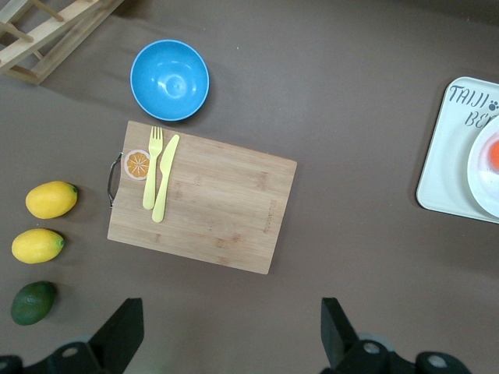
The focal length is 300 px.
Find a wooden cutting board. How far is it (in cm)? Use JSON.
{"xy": [228, 190], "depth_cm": 58.6}
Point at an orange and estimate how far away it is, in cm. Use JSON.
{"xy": [136, 165], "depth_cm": 57.5}
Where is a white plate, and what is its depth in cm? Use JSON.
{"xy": [482, 174], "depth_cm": 61.0}
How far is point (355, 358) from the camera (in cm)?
9.9
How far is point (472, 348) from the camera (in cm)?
66.8
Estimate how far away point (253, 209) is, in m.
0.59
